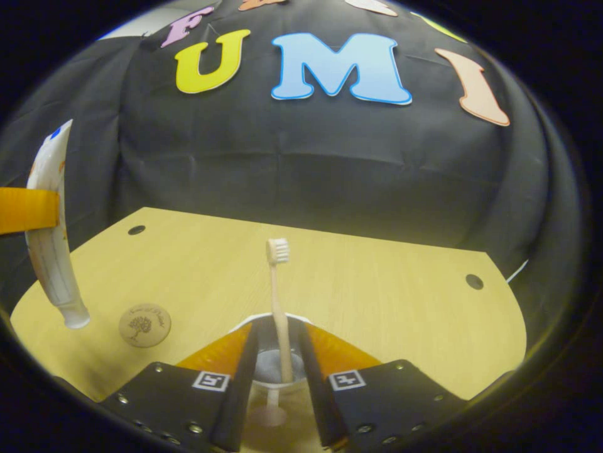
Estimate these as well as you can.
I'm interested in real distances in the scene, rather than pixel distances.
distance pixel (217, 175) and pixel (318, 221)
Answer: ~35.2 centimetres
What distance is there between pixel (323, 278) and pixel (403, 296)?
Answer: ~14.3 centimetres
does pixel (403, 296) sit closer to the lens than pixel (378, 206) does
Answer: yes
